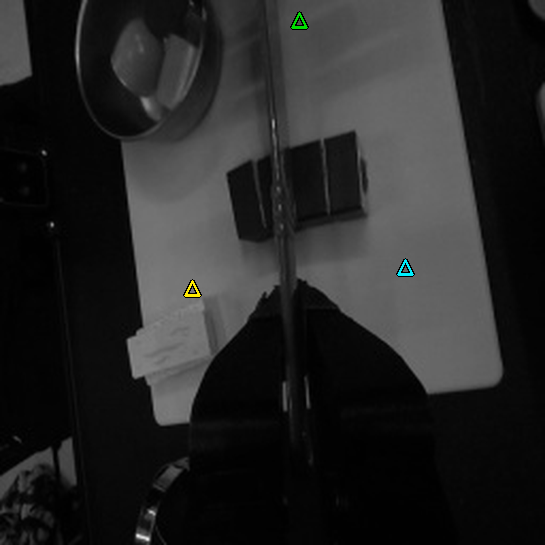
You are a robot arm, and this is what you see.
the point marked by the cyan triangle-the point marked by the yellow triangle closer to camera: point marked by the cyan triangle
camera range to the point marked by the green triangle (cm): 26
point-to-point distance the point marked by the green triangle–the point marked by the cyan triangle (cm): 16
